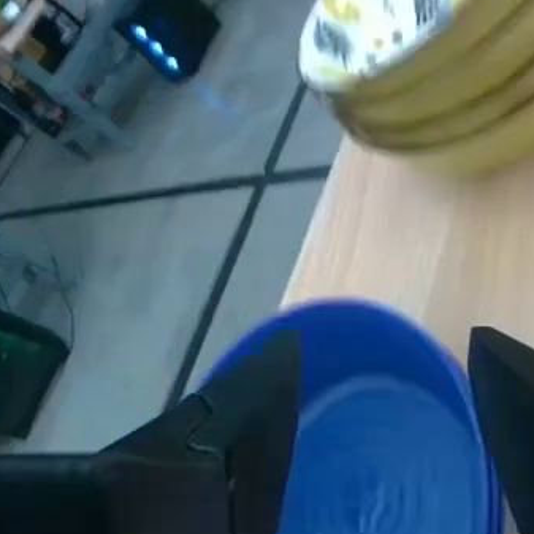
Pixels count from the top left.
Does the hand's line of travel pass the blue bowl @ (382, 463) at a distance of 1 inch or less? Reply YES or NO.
NO
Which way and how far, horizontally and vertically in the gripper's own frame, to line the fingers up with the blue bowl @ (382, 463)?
right: 0.5 cm / down: 8.1 cm
